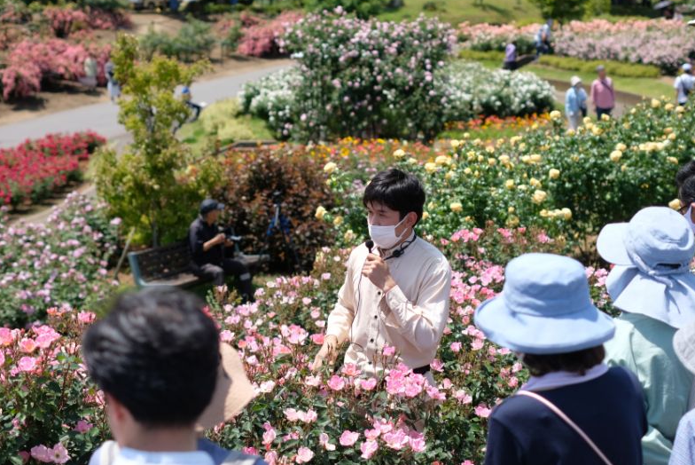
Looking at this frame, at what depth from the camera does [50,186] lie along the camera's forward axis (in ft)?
41.5

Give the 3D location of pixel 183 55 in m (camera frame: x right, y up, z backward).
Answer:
(-6.15, 6.62, -30.14)

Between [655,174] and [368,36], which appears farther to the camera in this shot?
[368,36]

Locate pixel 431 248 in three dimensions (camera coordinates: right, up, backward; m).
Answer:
(0.32, -0.06, -3.06)

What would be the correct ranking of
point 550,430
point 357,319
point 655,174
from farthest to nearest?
1. point 655,174
2. point 357,319
3. point 550,430

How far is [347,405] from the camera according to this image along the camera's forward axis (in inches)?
114

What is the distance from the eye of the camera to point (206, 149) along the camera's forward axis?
10.6 metres

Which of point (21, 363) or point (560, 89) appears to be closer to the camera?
point (21, 363)

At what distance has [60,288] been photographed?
24.7 feet

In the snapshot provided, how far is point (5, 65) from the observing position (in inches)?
960

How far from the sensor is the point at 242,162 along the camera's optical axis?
9167mm

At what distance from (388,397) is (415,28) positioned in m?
11.4

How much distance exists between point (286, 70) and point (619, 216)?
1120 centimetres

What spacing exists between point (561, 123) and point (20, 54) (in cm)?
2137

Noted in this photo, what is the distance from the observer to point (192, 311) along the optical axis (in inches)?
57.6

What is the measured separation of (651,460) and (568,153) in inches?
184

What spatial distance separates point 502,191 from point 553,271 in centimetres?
440

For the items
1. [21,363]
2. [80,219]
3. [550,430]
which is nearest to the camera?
[550,430]

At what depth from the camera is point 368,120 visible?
44.9 ft

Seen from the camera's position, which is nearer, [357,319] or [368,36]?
[357,319]

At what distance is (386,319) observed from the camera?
3063 mm

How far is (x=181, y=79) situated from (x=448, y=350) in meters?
5.75

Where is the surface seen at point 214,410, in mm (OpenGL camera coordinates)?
(-290, -387, -1773)
